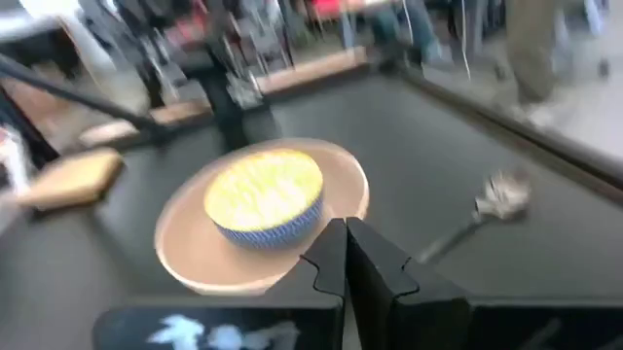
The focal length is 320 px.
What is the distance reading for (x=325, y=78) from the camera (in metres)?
0.676

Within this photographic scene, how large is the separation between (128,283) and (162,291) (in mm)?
50

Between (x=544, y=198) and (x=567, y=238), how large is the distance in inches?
2.07

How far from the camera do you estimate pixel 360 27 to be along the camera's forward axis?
238.8cm

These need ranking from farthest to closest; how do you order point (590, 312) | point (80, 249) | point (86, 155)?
point (86, 155) → point (80, 249) → point (590, 312)

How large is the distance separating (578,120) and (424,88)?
1707mm

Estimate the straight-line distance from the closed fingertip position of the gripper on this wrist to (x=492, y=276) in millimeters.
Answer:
212

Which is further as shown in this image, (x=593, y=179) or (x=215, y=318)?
(x=593, y=179)

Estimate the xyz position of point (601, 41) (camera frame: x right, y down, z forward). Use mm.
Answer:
(2134, -1004, 2321)

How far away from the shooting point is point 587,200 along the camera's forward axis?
0.984ft

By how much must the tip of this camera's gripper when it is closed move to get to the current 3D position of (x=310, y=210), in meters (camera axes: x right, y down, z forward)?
(-0.013, 0.011, 0.172)

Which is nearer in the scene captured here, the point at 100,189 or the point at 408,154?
the point at 408,154

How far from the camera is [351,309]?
0.843ft

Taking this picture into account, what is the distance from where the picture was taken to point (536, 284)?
24.5cm

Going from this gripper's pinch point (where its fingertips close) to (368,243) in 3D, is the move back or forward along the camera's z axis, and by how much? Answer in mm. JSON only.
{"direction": "back", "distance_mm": 26}

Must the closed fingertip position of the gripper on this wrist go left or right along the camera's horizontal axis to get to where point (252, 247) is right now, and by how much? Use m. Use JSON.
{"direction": "left", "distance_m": 0.066}

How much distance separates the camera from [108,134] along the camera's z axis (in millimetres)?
681

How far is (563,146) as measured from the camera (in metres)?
0.349

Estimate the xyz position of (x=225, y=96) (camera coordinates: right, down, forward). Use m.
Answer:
(-0.178, -0.163, 0.643)

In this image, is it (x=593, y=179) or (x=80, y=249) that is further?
(x=80, y=249)

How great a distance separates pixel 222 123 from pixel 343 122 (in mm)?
261

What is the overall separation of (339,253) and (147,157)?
60.4cm

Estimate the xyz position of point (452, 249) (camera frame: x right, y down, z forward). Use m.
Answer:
(0.127, 0.066, 0.288)

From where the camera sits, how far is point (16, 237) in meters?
0.456

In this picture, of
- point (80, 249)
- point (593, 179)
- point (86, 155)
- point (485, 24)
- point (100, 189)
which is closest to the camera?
point (593, 179)

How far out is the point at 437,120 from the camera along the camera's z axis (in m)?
0.472

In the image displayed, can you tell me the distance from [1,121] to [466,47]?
9.392 ft
